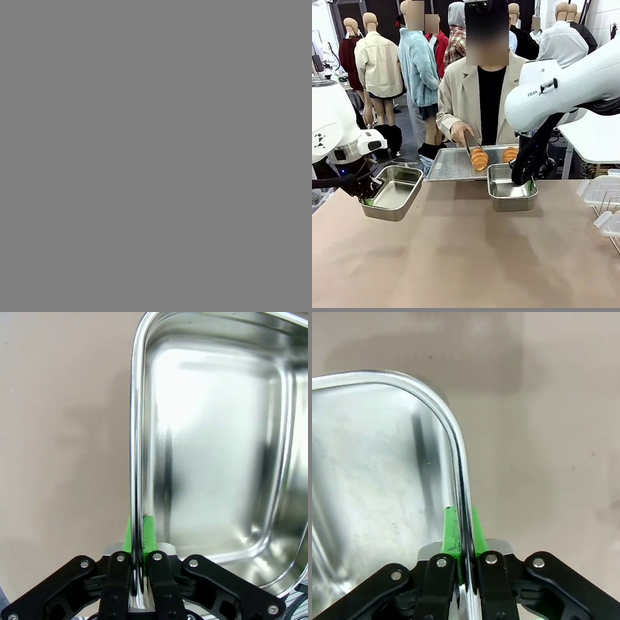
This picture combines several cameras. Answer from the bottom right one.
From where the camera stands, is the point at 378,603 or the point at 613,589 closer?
the point at 378,603

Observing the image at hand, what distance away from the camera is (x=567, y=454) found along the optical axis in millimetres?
288

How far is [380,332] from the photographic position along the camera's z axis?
234mm

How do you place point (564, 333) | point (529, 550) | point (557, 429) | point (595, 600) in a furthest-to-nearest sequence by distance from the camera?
1. point (529, 550)
2. point (557, 429)
3. point (564, 333)
4. point (595, 600)

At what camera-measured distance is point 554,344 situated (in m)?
0.24

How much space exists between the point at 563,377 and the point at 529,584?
0.22m

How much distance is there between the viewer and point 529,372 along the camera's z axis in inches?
9.93

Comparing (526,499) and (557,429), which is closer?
(557,429)

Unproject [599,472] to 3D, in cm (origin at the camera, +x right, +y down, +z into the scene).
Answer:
(15.2, 0.7, 29.8)

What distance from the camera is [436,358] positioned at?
0.25 m

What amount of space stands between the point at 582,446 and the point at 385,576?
0.826 ft

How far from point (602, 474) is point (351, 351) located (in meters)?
0.30

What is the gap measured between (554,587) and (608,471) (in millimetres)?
249

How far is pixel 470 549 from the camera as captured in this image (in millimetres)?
123

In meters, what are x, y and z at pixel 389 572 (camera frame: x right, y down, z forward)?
(-0.029, 0.040, 0.098)

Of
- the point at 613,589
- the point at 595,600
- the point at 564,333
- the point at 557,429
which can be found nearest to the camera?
the point at 595,600

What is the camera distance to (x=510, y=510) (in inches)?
12.48

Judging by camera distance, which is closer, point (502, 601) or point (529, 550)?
point (502, 601)

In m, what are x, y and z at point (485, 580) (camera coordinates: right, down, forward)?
(0.007, 0.041, 0.095)

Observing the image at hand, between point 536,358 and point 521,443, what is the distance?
0.09 meters

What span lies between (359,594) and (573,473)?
0.872 ft

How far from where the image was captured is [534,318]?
23.0cm

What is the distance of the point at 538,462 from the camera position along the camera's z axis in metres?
0.29
